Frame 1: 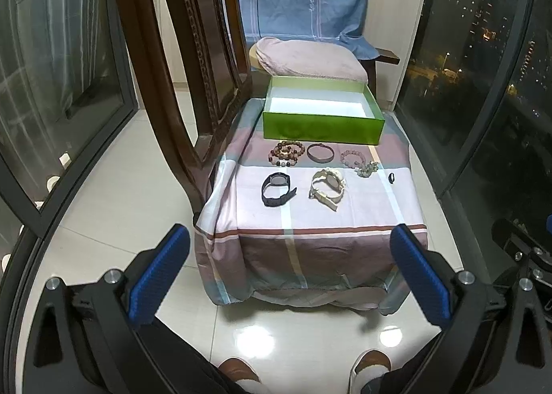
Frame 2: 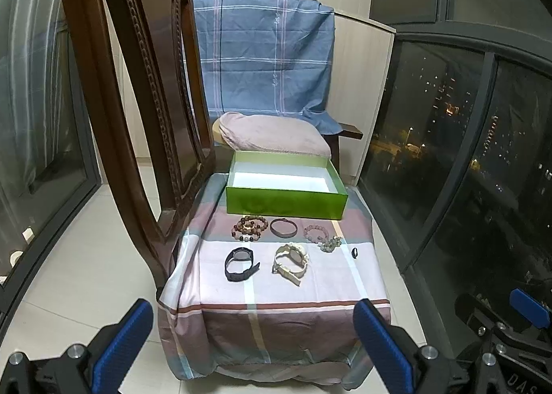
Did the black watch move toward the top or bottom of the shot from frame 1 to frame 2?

bottom

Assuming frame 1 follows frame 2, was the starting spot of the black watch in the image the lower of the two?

yes

